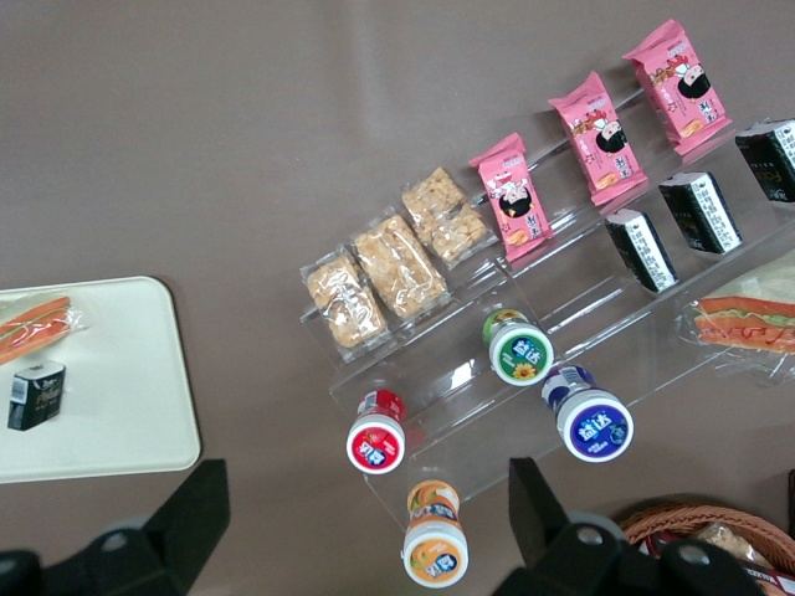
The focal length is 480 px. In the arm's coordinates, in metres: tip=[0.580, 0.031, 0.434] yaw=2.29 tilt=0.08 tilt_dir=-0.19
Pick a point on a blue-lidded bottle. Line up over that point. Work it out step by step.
Blue-lidded bottle: at (590, 417)
Spot straight below the gripper: (418, 284)
Gap right in the picture ~ 0.137 m
Gap up in the picture ~ -0.079 m
Picture right, in the arm's axes = (cos(yaw), sin(yaw)) = (cos(2.29), sin(2.29)) = (-0.659, 0.752)
Picture up, in the arm's axes = (-sin(yaw), cos(yaw)) = (-0.752, -0.659)
Move = gap right * picture right + gap up * picture up = 0.137 * (-0.659, 0.752) + (-0.079) * (-0.752, -0.659) = (-0.031, 0.155) m
Target = tip + move = (0.580, 0.031) + (-0.031, 0.155) = (0.549, 0.186) m
Distance to move = sqrt((-0.031)**2 + 0.155**2) = 0.158 m
Lined up already (within 0.02 m)? 0.158 >= 0.02, so no
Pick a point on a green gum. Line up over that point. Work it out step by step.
Green gum: at (518, 348)
Spot straight below the gripper: (418, 284)
Gap right in the picture ~ 0.093 m
Gap up in the picture ~ -0.043 m
Picture right, in the arm's axes = (cos(yaw), sin(yaw)) = (cos(2.29), sin(2.29)) = (-0.659, 0.752)
Picture up, in the arm's axes = (-sin(yaw), cos(yaw)) = (-0.752, -0.659)
Move = gap right * picture right + gap up * picture up = 0.093 * (-0.659, 0.752) + (-0.043) * (-0.752, -0.659) = (-0.029, 0.098) m
Target = tip + move = (0.580, 0.031) + (-0.029, 0.098) = (0.551, 0.129) m
Distance to move = sqrt((-0.029)**2 + 0.098**2) = 0.102 m
Lined up already (within 0.02 m)? 0.102 >= 0.02, so no
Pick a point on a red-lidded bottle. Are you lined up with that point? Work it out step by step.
Red-lidded bottle: at (377, 437)
Spot straight below the gripper: (418, 284)
Gap right in the picture ~ -0.038 m
Gap up in the picture ~ -0.127 m
Picture right, in the arm's axes = (cos(yaw), sin(yaw)) = (cos(2.29), sin(2.29)) = (-0.659, 0.752)
Picture up, in the arm's axes = (-sin(yaw), cos(yaw)) = (-0.752, -0.659)
Move = gap right * picture right + gap up * picture up = -0.038 * (-0.659, 0.752) + (-0.127) * (-0.752, -0.659) = (0.121, 0.055) m
Target = tip + move = (0.580, 0.031) + (0.121, 0.055) = (0.701, 0.086) m
Distance to move = sqrt(0.121**2 + 0.055**2) = 0.133 m
Lined up (within 0.02 m)? 0.133 >= 0.02, so no
